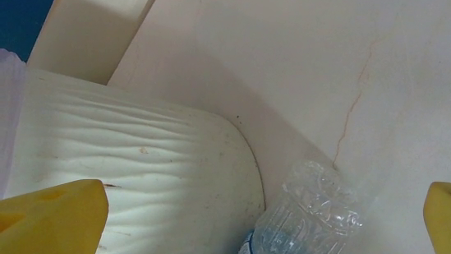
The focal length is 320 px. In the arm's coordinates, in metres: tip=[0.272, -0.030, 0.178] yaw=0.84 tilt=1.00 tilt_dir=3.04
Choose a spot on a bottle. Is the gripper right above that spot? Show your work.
Bottle: pixel (298, 237)
Spot straight below the gripper: (435, 185)
Error right in the picture ≈ -0.072 m
Error up in the picture ≈ -0.034 m
Picture right, in the arm's axes = (cos(yaw), sin(yaw)) = (cos(0.84), sin(0.84)) = (0.667, 0.745)
Picture up, in the arm's axes = (-sin(yaw), cos(yaw)) = (-0.745, 0.667)
Move = error right × picture right + error up × picture up = -0.072 × (0.667, 0.745) + (-0.034) × (-0.745, 0.667) = (-0.023, -0.076) m
New position = tip + move = (0.272, -0.030) + (-0.023, -0.076) = (0.249, -0.106) m
Distance to move = √((-0.023)² + (-0.076)²) = 0.079 m
Lined up (within 0.02 m)? 0.079 ≥ 0.02, so no
